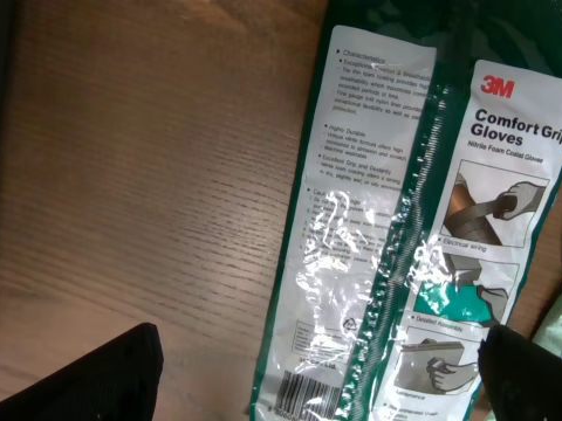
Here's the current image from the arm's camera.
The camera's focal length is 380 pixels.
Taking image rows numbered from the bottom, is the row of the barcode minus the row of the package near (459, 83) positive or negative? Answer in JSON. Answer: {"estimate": "negative"}
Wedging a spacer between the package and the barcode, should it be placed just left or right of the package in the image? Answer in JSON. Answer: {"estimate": "left"}
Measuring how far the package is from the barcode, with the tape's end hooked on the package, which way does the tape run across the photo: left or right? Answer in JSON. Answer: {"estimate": "left"}
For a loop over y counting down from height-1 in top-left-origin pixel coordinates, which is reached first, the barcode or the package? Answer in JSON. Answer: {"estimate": "the barcode"}
